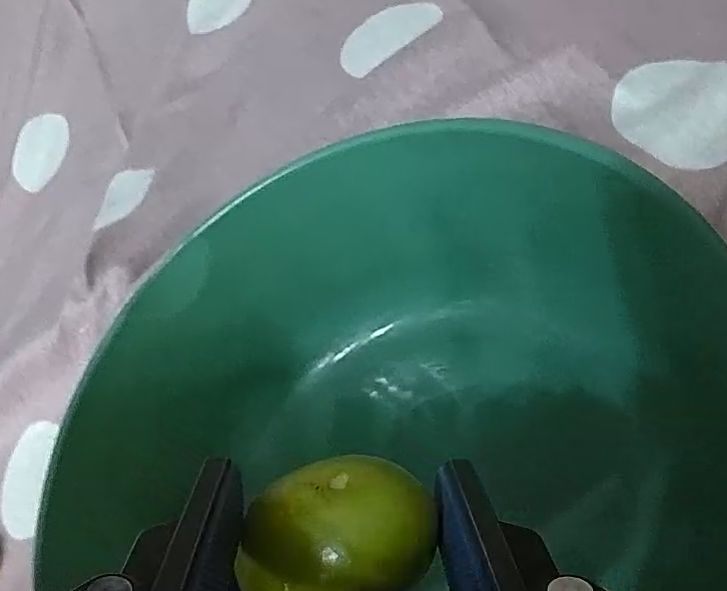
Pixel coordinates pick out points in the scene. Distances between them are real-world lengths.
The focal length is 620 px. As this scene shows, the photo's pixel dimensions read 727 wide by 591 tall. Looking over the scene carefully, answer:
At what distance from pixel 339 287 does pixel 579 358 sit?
88mm

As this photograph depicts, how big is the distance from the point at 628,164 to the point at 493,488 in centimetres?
11.0

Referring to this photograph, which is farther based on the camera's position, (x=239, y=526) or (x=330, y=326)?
(x=330, y=326)

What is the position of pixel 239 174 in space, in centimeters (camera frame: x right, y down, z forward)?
(-7.0, -6.9, 34.1)

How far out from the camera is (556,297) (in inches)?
7.63

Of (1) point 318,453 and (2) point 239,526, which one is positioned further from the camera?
(1) point 318,453

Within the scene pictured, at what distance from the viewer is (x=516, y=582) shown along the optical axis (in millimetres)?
79

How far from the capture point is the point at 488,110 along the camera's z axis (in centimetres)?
27.5

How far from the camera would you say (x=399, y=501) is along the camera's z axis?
108mm

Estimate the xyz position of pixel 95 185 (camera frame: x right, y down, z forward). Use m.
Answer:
(-0.199, -0.083, 0.426)

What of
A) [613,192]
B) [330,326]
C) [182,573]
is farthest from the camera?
[330,326]

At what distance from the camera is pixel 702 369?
13.4 centimetres

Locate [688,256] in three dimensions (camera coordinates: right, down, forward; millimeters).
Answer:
(73, -9, 125)

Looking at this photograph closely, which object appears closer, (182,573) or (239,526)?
(182,573)

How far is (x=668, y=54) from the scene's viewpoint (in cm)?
25.3

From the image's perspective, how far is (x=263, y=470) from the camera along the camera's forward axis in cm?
22.7

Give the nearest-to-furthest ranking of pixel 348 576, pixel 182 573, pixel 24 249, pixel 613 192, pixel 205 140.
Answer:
1. pixel 182 573
2. pixel 348 576
3. pixel 613 192
4. pixel 205 140
5. pixel 24 249

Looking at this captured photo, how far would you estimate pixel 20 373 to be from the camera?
32.2 cm

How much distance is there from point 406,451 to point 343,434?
2.6cm

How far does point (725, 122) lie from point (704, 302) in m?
0.142

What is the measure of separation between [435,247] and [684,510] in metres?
0.115

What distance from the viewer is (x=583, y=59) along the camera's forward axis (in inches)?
10.44

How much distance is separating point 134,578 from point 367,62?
321 millimetres
